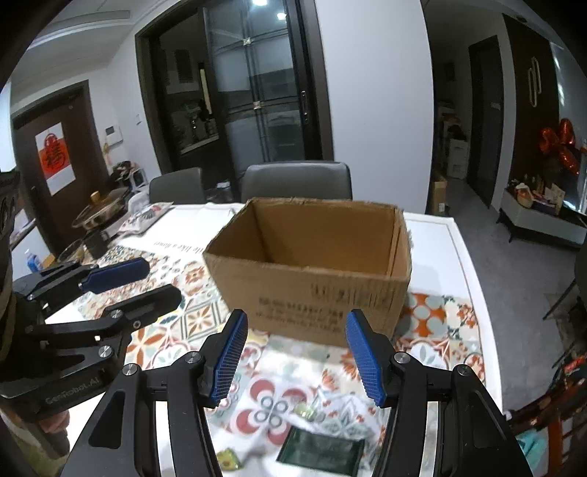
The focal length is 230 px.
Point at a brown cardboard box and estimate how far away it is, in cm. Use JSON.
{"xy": [286, 294], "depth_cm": 24.2}
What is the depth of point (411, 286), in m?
0.36
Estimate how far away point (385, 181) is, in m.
1.25
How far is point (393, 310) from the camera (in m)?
0.21
